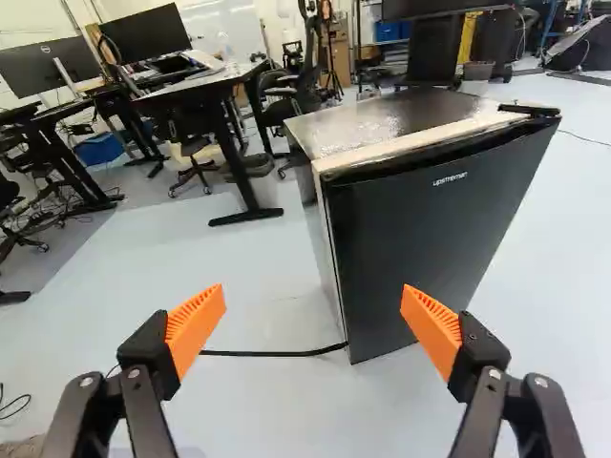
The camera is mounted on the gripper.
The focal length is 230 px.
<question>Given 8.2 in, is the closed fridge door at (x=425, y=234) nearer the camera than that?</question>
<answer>no</answer>
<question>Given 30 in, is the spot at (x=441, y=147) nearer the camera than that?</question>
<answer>yes</answer>
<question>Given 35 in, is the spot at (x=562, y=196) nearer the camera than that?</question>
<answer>no</answer>
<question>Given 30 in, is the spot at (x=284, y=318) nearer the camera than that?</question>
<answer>no</answer>
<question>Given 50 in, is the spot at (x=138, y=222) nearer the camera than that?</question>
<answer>no</answer>
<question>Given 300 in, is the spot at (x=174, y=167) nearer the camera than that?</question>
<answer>yes</answer>
